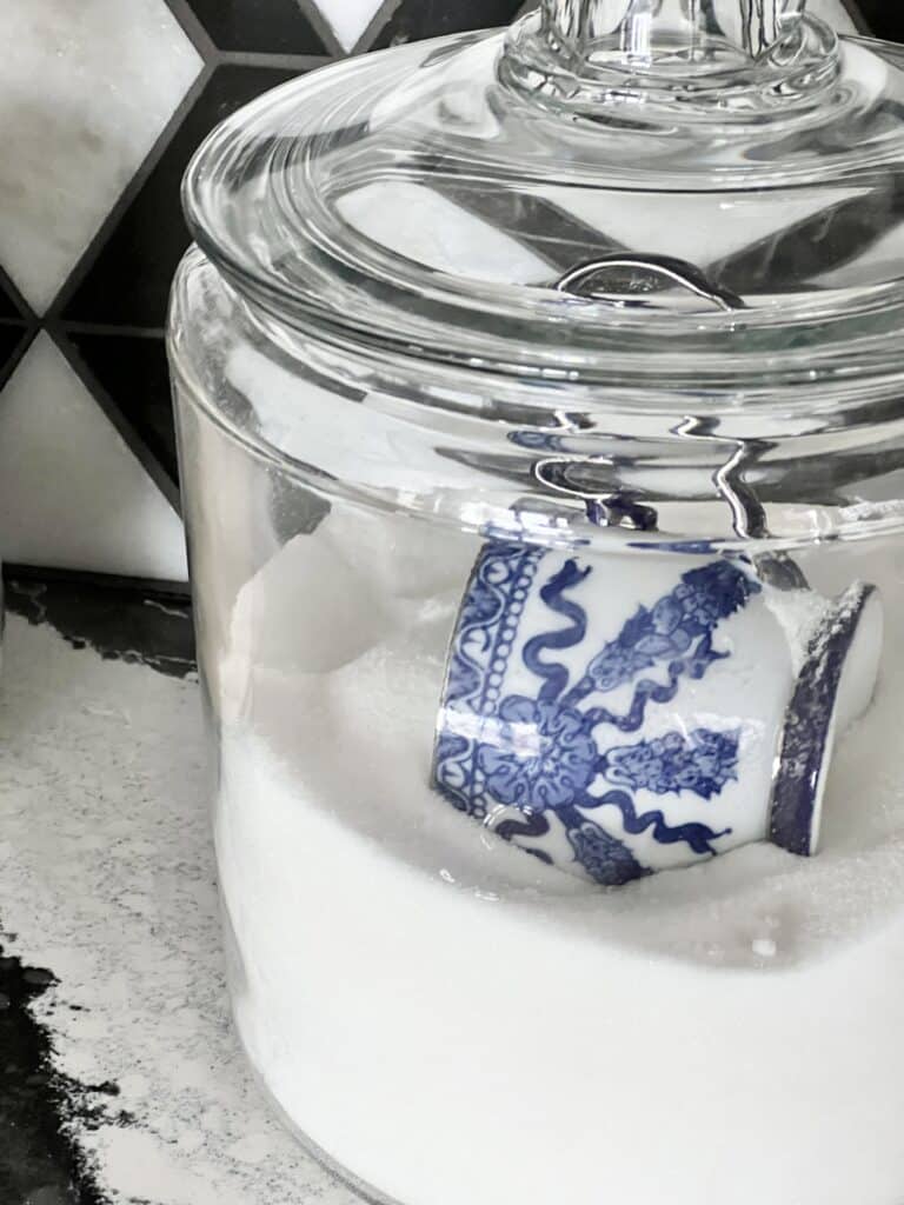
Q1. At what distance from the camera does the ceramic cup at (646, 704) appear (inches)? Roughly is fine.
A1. I'd say 15 inches.

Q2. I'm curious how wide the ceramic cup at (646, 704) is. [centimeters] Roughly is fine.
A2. roughly 8 centimeters

